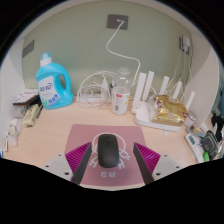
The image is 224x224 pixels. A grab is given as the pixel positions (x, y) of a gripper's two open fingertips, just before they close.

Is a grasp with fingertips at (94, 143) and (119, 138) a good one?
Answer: Yes

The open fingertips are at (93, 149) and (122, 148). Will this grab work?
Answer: Yes

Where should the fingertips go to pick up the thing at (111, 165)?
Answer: [[94, 150], [121, 149]]

